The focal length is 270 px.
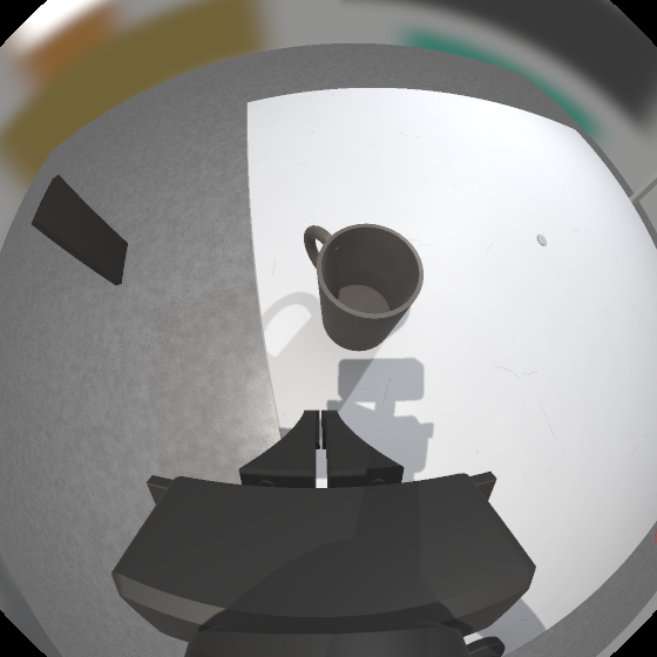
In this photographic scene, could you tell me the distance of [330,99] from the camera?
1.250 feet

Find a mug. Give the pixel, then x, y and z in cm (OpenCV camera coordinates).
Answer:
(364,282), at (3.5, -4.5, 25.6)

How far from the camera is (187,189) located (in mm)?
1446

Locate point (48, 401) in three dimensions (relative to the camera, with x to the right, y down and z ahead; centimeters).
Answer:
(-188.3, 49.3, 105.4)

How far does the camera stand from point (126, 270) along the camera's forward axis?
1288 mm

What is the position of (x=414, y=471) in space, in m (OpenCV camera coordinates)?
(0.080, 0.132, 0.217)

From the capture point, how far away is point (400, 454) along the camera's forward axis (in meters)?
0.222

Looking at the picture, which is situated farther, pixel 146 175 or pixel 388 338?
pixel 146 175

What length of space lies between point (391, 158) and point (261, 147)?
0.196m

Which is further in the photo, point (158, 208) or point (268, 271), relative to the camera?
point (158, 208)

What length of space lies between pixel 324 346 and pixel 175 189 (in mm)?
1858

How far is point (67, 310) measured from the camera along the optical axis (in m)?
1.230

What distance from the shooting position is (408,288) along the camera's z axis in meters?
0.189

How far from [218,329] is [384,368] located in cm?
108.6

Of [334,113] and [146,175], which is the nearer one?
[334,113]

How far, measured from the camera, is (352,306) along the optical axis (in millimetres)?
257

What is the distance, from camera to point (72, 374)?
1.109 m

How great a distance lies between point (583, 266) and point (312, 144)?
1.511ft
